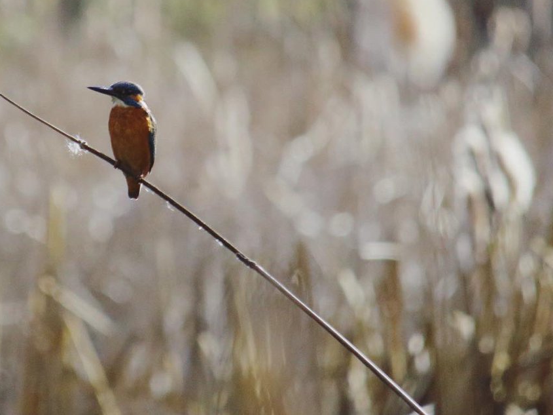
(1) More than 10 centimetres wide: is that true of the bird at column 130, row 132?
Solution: No.
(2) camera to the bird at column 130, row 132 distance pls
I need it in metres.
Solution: Around 1.469 metres.
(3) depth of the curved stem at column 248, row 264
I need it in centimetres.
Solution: Around 156.3 centimetres.
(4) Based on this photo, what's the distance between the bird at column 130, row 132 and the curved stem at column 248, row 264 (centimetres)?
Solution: Around 21.5 centimetres.
